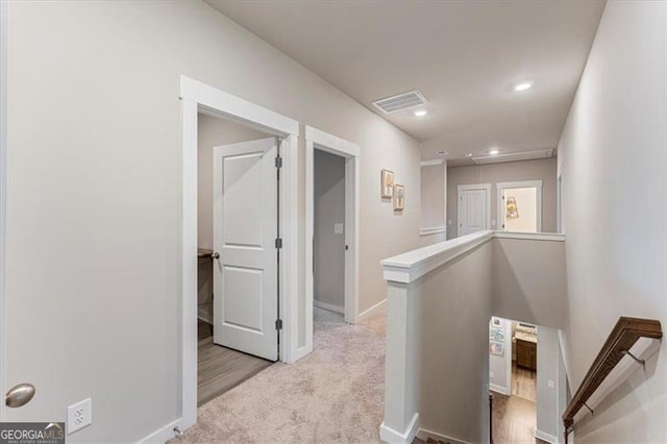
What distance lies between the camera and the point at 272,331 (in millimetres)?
2676

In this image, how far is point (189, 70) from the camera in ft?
6.21

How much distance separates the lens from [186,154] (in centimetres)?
186

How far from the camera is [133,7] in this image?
162 centimetres

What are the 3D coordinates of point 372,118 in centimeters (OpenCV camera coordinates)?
(51, -134, 399)

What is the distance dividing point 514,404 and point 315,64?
797 centimetres

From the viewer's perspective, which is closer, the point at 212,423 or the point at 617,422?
the point at 617,422

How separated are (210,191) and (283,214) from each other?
5.04 ft

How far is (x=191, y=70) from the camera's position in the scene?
74.9 inches

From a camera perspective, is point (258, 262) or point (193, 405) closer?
point (193, 405)

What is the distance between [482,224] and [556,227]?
160 cm

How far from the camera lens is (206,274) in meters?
3.84

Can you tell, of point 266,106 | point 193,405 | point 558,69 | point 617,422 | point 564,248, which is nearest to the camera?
point 617,422

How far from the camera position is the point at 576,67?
9.41 ft

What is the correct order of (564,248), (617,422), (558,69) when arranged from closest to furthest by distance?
1. (617,422)
2. (558,69)
3. (564,248)

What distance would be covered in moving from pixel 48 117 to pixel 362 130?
2.97m

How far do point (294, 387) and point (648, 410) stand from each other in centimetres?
193

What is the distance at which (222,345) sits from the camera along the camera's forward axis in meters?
3.04

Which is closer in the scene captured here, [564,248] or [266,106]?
[266,106]

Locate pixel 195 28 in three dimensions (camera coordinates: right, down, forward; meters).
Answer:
(-0.87, -1.21, 1.94)

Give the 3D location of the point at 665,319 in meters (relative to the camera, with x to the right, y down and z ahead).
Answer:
(1.19, 0.35, 1.11)

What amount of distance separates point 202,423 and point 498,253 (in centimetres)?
433

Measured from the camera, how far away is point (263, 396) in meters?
2.17
